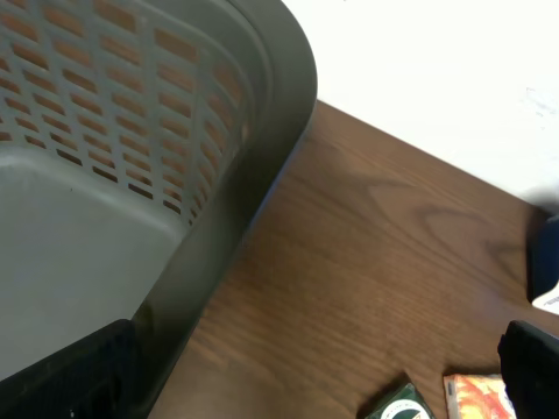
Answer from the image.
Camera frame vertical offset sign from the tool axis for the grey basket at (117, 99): Up.
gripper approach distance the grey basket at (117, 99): 0.196 m.
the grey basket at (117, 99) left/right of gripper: Left.
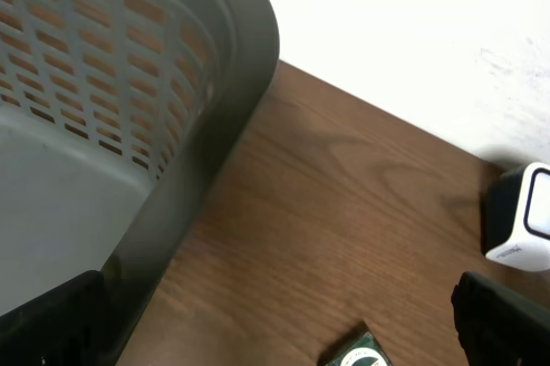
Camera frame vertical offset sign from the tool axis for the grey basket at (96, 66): Up.
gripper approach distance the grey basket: 0.186 m.
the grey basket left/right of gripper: Left.
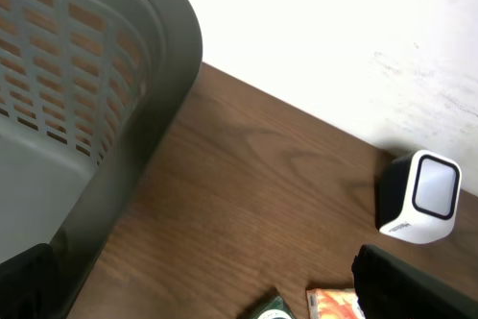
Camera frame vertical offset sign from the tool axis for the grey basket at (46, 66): Up.
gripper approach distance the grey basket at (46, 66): 0.193 m.
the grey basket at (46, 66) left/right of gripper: Left.
